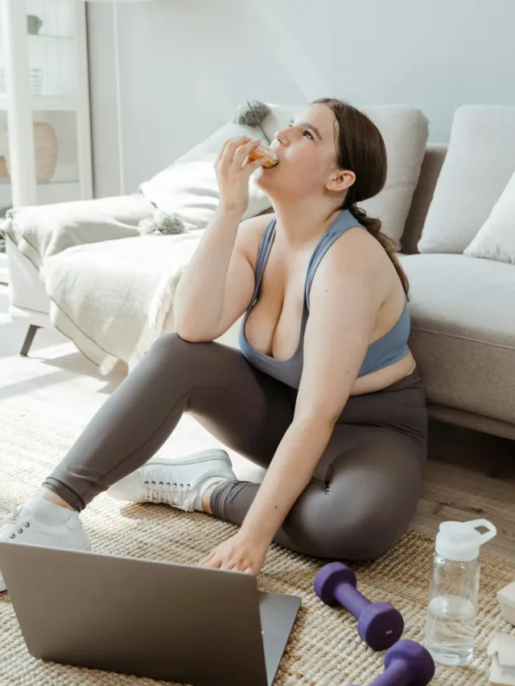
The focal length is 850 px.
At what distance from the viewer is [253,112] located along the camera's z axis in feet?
9.23

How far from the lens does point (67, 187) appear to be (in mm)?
3801

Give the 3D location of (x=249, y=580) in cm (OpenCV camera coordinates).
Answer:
(-1, 28, 99)

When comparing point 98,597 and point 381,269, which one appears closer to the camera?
point 98,597

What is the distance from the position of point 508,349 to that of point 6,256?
2.75 metres

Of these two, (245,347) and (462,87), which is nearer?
(245,347)

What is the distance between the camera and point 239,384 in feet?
5.19

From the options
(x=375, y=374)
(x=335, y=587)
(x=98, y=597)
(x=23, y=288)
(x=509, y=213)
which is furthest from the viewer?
(x=23, y=288)

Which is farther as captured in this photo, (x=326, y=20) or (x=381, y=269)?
(x=326, y=20)

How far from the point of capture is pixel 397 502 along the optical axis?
4.71 feet

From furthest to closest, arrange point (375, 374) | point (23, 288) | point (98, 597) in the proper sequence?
point (23, 288), point (375, 374), point (98, 597)

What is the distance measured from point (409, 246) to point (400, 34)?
0.77 meters

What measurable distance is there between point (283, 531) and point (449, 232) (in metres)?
1.12

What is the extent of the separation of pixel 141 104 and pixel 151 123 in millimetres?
99

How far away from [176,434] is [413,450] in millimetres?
749

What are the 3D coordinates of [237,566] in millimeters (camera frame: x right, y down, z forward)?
(-30, 343, 1304)

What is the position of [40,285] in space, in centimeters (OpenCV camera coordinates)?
(-67, -18, 263)

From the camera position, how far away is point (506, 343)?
5.48 feet

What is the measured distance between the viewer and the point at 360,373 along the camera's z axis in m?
1.56

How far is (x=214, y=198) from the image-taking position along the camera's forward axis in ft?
9.02

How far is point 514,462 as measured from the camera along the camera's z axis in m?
1.99

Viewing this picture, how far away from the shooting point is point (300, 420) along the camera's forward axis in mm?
1392

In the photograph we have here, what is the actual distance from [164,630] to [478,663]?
461mm
